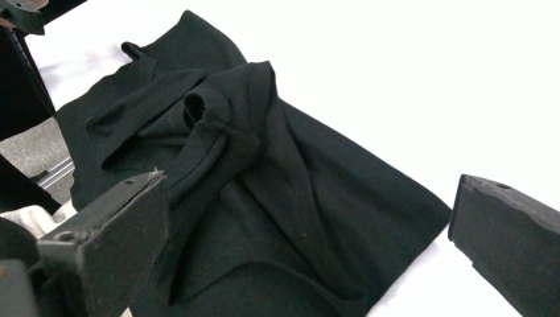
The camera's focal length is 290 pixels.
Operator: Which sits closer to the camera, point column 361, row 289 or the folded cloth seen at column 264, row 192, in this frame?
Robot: point column 361, row 289
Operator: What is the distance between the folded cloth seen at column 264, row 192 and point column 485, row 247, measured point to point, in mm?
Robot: 153
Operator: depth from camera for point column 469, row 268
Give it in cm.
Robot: 17
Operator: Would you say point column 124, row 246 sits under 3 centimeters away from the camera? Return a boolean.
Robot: false
